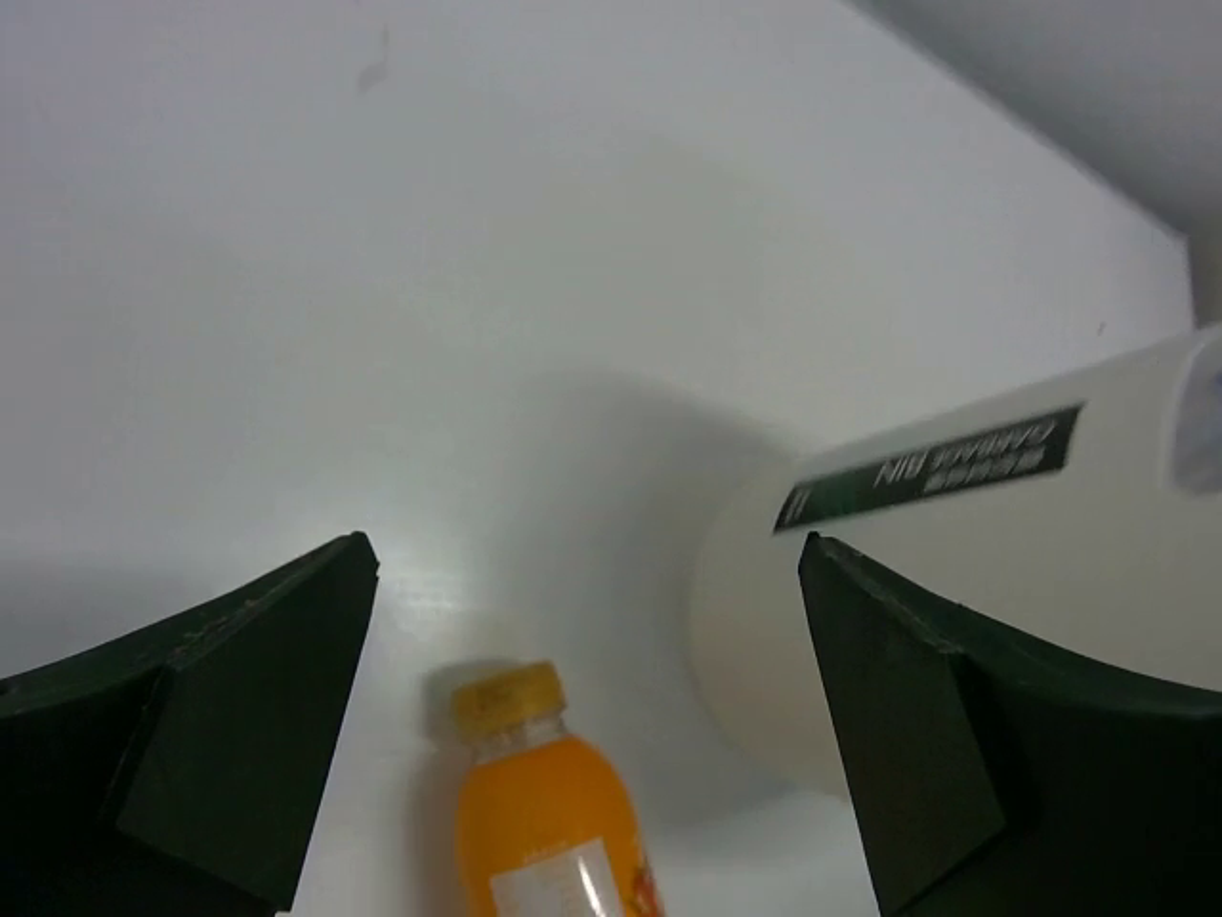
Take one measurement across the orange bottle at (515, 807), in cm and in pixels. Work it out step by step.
True span ≈ 5.7 cm
Endpoints: (456, 822), (623, 782)
Span in the image = √((623 - 456)² + (822 - 782)²) = 172 px
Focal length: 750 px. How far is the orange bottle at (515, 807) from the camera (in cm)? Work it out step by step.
Depth = focal length · true span / span in the image = 750 · 5.7 / 172 = 24.9 cm
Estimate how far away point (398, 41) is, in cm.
32.1
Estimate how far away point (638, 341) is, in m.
0.358
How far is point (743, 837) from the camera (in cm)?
33.7
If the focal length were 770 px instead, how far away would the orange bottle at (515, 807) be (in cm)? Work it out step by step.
Depth = focal length · true span / span in the image = 770 · 5.7 / 172 = 25.5 cm
